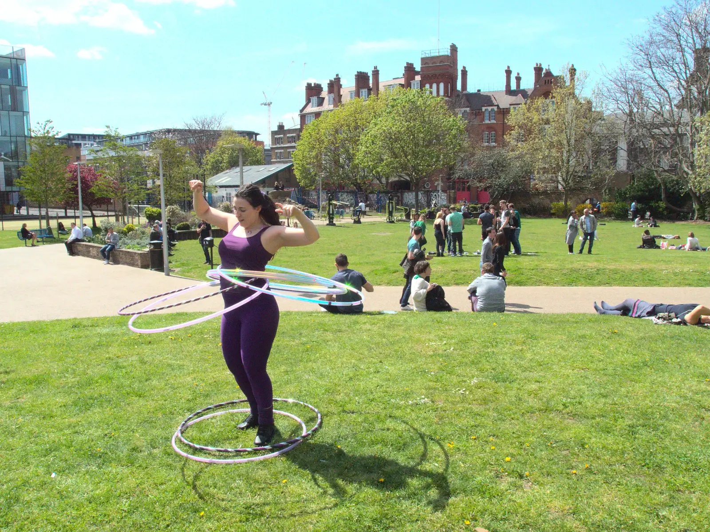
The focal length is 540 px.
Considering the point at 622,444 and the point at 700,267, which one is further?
the point at 700,267

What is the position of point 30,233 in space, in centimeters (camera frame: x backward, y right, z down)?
(-3027, -1814, -181)

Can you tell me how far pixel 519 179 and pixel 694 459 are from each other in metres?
54.7

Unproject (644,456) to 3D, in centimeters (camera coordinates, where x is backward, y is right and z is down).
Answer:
(-441, 236, 155)

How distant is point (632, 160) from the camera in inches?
2085

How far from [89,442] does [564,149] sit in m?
53.7

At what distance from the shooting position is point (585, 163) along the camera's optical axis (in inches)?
2088

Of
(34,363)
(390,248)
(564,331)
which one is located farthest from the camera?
(390,248)

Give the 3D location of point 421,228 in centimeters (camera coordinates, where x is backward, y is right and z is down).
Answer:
(-1257, 154, -88)

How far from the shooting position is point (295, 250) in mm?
23609

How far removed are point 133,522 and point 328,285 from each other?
303 cm

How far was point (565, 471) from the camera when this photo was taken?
166 inches

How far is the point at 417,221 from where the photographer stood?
685 inches

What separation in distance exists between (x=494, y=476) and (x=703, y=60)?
2013 inches

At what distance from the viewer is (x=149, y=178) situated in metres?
40.6

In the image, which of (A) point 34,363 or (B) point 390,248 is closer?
(A) point 34,363

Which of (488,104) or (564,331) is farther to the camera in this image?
(488,104)

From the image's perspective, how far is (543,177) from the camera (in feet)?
177

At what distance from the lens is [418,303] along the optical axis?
1063 cm

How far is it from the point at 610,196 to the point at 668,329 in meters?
50.9

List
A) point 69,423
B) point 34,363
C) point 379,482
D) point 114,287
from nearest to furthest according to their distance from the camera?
point 379,482 < point 69,423 < point 34,363 < point 114,287

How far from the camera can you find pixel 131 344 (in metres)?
7.85

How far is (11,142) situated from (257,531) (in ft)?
245
